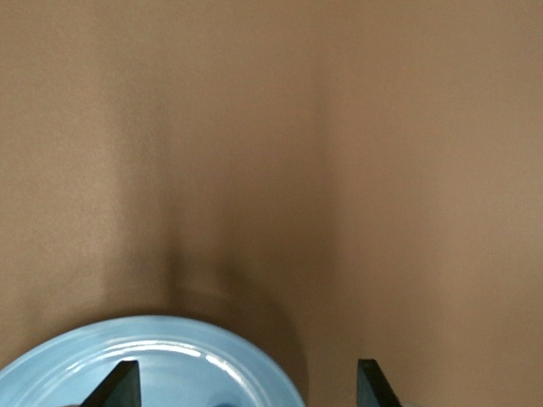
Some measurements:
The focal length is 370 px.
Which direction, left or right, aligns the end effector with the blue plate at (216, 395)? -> left
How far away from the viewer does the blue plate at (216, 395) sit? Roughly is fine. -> about 22 cm
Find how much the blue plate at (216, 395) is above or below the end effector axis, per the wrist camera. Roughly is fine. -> down: 4 cm
